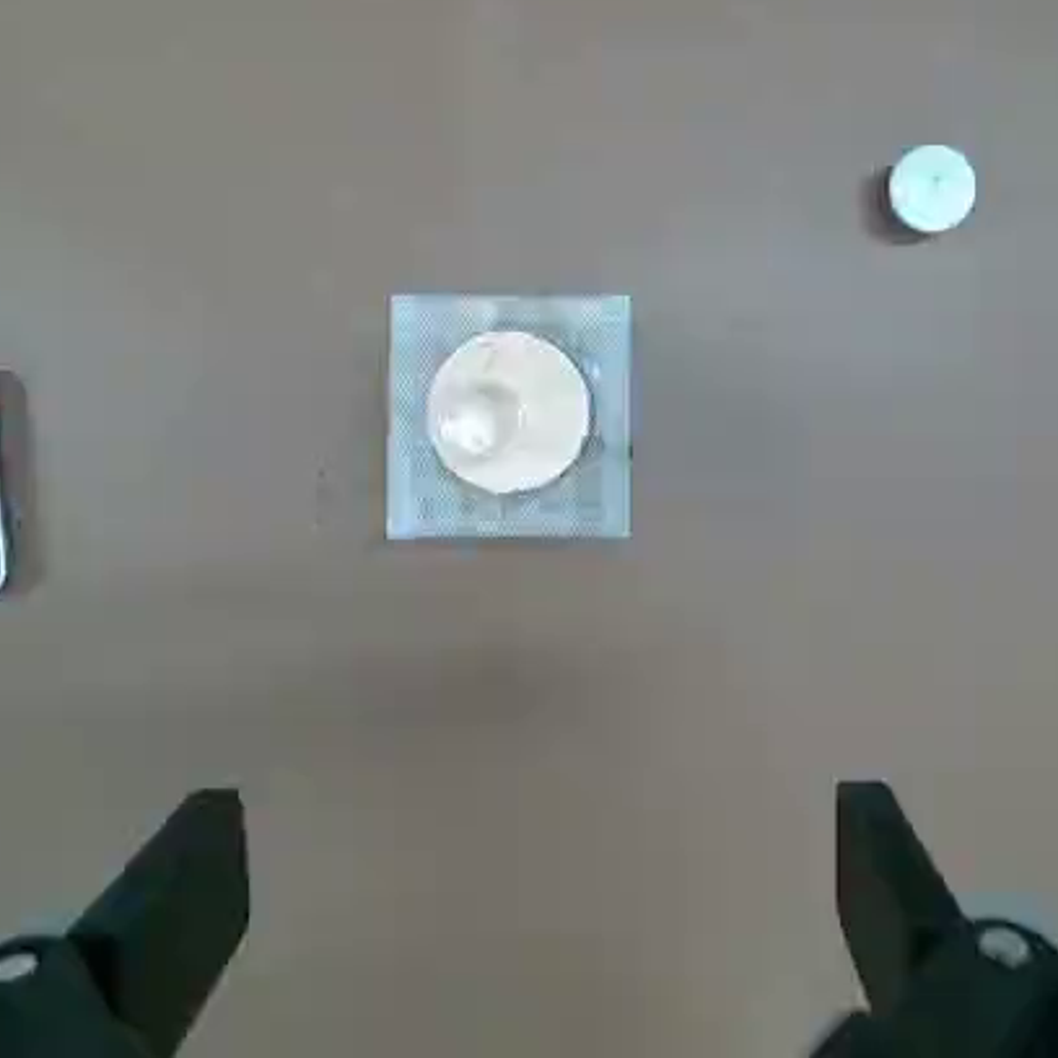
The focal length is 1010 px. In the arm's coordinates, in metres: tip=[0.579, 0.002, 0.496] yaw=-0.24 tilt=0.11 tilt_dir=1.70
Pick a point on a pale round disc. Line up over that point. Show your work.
Pale round disc: pixel (506, 398)
Going straight down, the gripper lands at: (619, 532)
Offset right in the picture: about -0.056 m
Offset up in the picture: about 0.071 m
Picture right, in the arm's axes = (cos(yaw), sin(yaw)) = (cos(-0.24), sin(-0.24)) = (0.971, -0.238)
Picture up, in the arm's axes = (-sin(yaw), cos(yaw)) = (0.238, 0.971)
Move = offset right * picture right + offset up * picture up = -0.056 * (0.971, -0.238) + 0.071 * (0.238, 0.971) = (-0.037, 0.082) m
Target = tip + move = (0.579, 0.002) + (-0.037, 0.082) = (0.542, 0.084) m
Length of the move = sqrt((-0.037)^2 + 0.082^2) = 0.090 m
Lined up before the move (within 0.02 m)? 0.090 >= 0.02, so no
